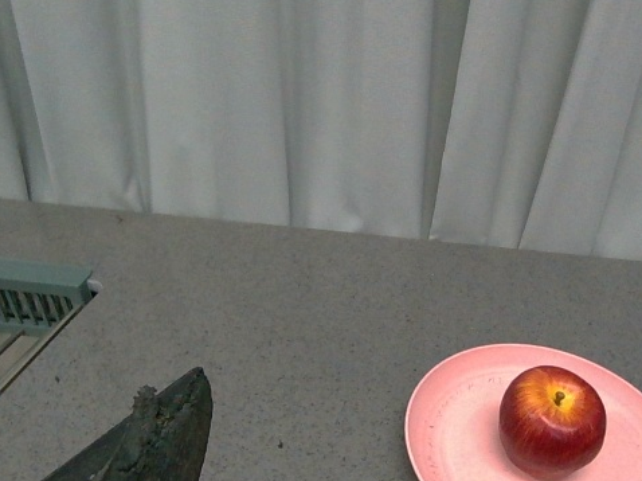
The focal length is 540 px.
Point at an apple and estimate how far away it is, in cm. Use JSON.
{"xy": [552, 410], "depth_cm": 38.7}
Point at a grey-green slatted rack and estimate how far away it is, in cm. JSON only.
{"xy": [12, 305], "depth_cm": 65.5}
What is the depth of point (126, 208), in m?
0.787
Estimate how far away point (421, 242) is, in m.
0.746
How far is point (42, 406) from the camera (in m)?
0.464
